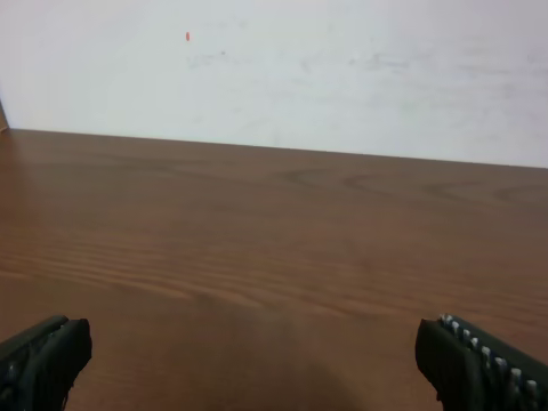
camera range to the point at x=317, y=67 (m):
0.533
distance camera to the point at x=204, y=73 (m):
0.550
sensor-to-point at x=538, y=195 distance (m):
0.517
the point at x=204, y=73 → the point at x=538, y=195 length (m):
0.498
